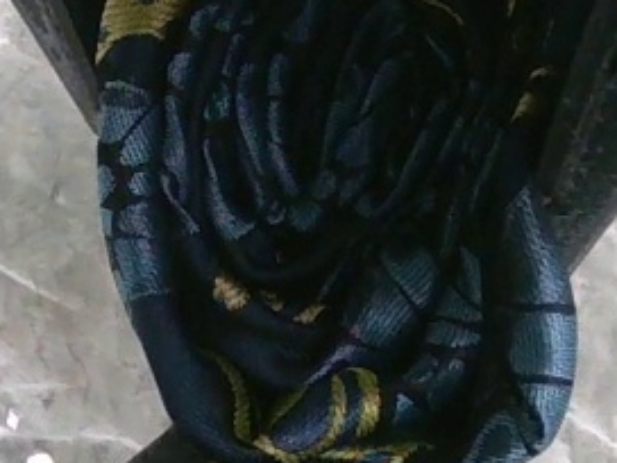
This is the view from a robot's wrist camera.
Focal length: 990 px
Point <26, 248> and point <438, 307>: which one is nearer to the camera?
Point <438, 307>, it seems.
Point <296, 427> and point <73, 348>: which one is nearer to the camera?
Point <296, 427>, it seems.
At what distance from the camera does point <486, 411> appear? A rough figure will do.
0.09 m.
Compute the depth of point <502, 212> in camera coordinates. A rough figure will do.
I'd estimate 0.10 m.
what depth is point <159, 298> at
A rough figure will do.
Roughly 0.10 m.
